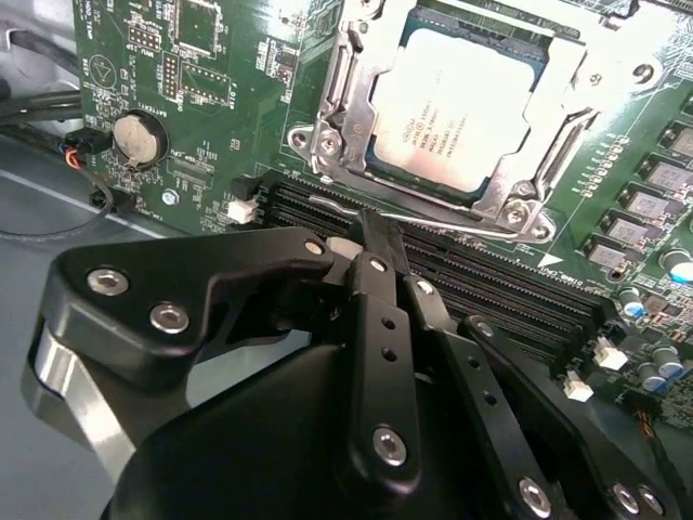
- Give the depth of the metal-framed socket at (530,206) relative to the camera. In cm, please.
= 14.7
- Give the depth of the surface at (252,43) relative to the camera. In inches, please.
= 5.8
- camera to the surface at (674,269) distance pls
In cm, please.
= 14.1
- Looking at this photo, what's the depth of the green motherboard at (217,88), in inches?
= 6.3
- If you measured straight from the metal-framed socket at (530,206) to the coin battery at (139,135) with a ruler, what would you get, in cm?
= 15.3
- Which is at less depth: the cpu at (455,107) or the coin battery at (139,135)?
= cpu
